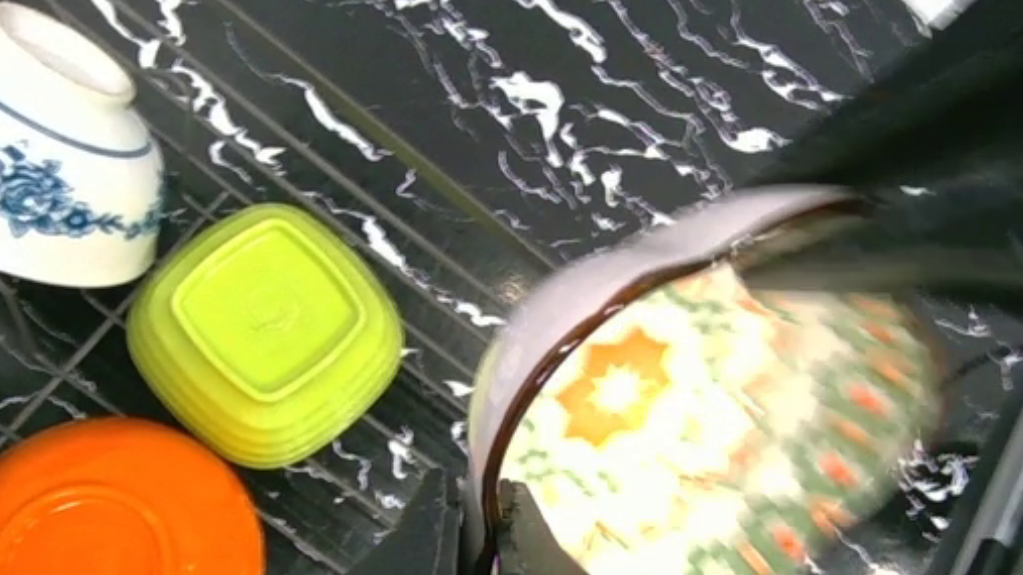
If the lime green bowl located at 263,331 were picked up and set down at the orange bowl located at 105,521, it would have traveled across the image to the left.
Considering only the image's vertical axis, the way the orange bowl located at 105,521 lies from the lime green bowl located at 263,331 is down.
